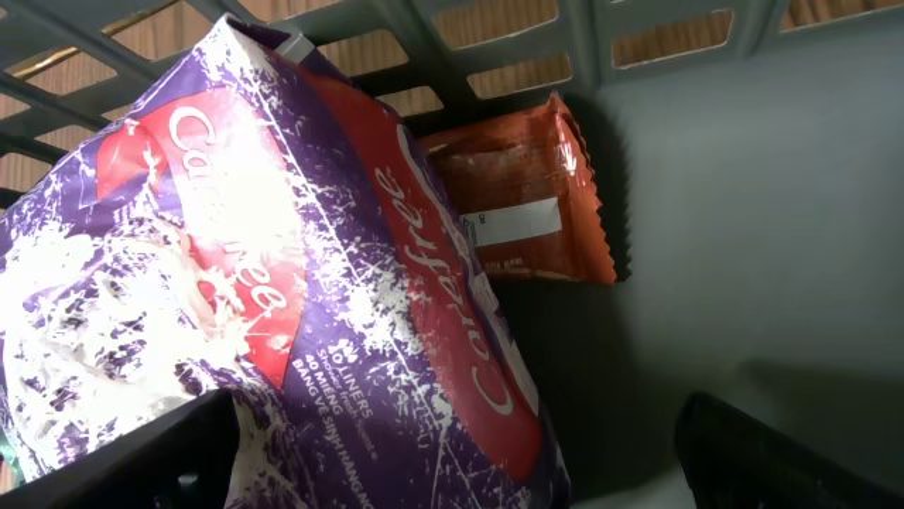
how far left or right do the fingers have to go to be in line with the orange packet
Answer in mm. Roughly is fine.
Right 15 mm.

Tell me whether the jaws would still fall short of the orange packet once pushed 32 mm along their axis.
Yes.

